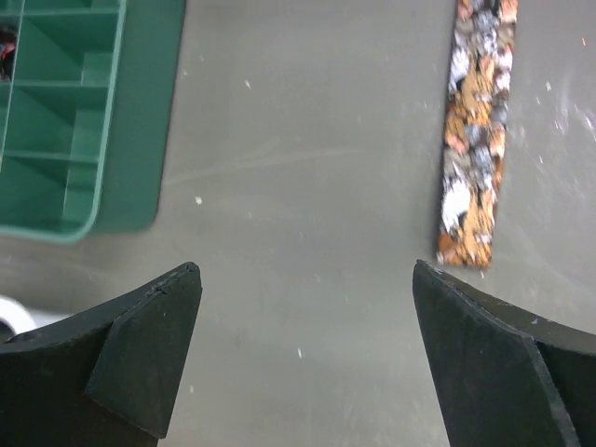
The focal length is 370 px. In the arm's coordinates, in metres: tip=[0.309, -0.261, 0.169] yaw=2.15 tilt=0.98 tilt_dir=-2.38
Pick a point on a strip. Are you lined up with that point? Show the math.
Strip: at (485, 22)
Where the gripper would land if it went straight down: (357, 263)
Offset right in the picture: about 0.102 m
Offset up in the picture: about 0.185 m
Picture right, in the arm's axes = (cos(yaw), sin(yaw)) = (cos(2.15), sin(2.15)) = (-0.547, 0.837)
Picture up, in the arm's axes = (-sin(yaw), cos(yaw)) = (-0.837, -0.547)
Move = offset right * picture right + offset up * picture up = 0.102 * (-0.547, 0.837) + 0.185 * (-0.837, -0.547) = (-0.211, -0.016) m
New position = tip + move = (0.309, -0.261) + (-0.211, -0.016) = (0.098, -0.277) m
Length of the move = sqrt((-0.211)^2 + (-0.016)^2) = 0.212 m
Lined up (within 0.02 m)? 0.212 >= 0.02, so no
